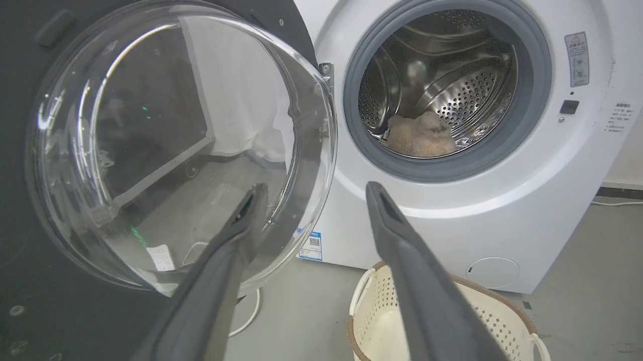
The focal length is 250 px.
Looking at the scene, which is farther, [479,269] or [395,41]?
[395,41]

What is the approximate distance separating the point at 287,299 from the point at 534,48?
0.722 metres

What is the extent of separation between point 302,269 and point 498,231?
50.3cm

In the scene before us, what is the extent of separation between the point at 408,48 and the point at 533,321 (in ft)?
2.553

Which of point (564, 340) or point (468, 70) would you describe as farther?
point (468, 70)

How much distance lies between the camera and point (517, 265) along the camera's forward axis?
542 millimetres

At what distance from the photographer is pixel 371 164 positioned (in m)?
0.529

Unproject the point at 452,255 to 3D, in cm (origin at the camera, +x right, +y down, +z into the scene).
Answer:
(31.4, 18.9, 57.3)

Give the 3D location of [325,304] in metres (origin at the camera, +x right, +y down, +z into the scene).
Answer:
(0.016, 0.329, 0.620)

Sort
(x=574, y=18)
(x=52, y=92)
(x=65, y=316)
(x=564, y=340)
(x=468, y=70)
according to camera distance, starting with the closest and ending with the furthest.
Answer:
(x=52, y=92), (x=65, y=316), (x=574, y=18), (x=564, y=340), (x=468, y=70)

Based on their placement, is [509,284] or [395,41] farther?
[395,41]

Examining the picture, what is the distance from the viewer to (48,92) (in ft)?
0.494

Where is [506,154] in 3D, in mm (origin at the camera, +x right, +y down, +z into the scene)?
(346, -40, 445)

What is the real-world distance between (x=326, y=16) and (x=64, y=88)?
0.364 metres

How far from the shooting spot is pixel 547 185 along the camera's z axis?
1.426 feet

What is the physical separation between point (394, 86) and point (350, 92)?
0.398 metres

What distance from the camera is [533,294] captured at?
0.608 meters

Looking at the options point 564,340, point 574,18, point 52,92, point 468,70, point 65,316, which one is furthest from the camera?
point 468,70

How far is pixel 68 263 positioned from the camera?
0.179 m

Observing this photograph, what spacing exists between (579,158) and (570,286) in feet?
1.481

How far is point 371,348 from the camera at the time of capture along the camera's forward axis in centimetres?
52.1

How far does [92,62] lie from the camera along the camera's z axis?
161 mm

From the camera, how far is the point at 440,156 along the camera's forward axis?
560 millimetres
